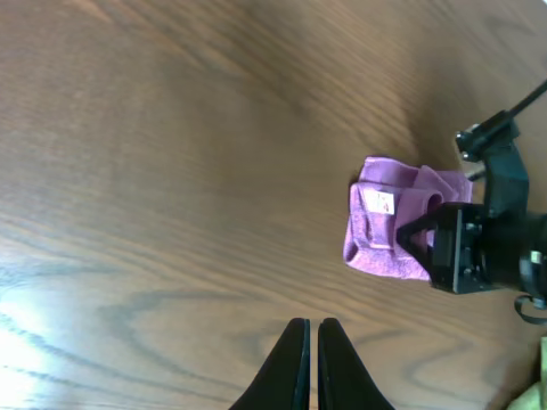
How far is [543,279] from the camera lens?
0.711ft

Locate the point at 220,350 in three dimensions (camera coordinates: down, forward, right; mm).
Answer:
(126, 326, -45)

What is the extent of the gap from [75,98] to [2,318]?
0.16m

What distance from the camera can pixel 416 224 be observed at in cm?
31.4

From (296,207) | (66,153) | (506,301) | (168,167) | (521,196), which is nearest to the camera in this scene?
(521,196)

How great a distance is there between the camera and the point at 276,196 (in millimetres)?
351

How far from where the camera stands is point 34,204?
11.04 inches

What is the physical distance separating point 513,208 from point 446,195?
12.4cm

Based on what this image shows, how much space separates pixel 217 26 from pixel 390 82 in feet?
0.65

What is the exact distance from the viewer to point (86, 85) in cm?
29.5

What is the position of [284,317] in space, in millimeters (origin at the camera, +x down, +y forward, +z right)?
(106, 350, 11)

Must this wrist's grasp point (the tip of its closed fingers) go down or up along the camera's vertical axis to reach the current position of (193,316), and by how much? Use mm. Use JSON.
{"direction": "down", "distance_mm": 60}

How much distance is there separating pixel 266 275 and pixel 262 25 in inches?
9.21

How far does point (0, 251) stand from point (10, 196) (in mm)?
38

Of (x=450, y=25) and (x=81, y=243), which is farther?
(x=450, y=25)

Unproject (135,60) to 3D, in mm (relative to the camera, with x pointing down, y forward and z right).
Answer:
(-116, 309, -110)

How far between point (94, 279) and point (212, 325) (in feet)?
0.33

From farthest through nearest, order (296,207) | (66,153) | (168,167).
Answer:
(296,207) > (168,167) > (66,153)

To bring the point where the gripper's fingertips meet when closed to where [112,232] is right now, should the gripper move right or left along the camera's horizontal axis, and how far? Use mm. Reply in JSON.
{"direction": "left", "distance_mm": 132}

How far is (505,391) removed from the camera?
46.6 centimetres

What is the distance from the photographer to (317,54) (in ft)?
1.22

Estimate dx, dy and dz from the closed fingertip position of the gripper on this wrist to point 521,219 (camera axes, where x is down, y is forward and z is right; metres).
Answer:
(-0.024, 0.141, 0.160)

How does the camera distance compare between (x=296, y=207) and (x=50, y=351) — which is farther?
(x=296, y=207)

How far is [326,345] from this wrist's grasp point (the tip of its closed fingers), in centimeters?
2.0

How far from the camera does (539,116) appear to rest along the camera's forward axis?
0.52 meters

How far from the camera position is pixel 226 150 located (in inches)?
13.15

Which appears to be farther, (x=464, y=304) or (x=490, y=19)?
(x=490, y=19)
